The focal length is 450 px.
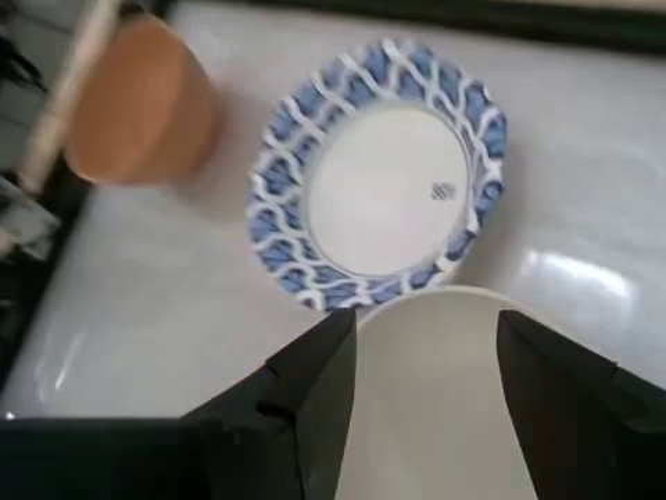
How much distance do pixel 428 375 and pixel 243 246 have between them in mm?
215

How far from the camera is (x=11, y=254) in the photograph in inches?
21.87

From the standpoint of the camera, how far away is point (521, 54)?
296 millimetres

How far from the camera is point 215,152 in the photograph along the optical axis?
456 mm

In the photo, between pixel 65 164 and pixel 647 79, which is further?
pixel 65 164

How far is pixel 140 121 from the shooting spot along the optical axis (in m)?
0.495

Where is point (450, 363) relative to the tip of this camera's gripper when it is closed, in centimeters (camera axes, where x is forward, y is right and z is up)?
(14.9, 4.7, -4.8)

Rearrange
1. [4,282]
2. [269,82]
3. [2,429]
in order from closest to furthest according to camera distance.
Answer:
[2,429] < [269,82] < [4,282]

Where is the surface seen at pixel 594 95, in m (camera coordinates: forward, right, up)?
(0.262, 0.164, 0.097)

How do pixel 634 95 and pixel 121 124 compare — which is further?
pixel 121 124

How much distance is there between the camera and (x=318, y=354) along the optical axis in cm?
7.9

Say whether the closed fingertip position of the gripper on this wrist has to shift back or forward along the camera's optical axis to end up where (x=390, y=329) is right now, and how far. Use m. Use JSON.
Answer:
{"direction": "forward", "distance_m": 0.136}

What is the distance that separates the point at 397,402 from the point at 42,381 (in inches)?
18.25

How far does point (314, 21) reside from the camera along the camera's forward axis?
42.1 cm

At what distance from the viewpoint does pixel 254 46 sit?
0.462m

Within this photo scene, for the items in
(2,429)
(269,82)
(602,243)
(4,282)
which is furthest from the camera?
(4,282)

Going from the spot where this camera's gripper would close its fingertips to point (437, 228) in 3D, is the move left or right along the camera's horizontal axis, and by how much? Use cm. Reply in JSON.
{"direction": "right", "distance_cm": 5.1}

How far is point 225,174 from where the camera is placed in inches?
17.41

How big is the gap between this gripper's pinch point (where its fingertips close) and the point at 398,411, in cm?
17.2

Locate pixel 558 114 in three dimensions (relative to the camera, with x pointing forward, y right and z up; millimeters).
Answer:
(272, 145, 87)

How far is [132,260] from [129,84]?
18.3cm

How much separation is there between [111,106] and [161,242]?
0.491 ft

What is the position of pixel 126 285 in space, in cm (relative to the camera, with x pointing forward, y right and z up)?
(49.0, -21.3, -3.7)

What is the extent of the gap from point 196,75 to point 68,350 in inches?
13.37

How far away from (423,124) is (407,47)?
54mm

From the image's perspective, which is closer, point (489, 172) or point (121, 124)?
point (489, 172)

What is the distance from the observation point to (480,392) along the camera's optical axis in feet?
0.829
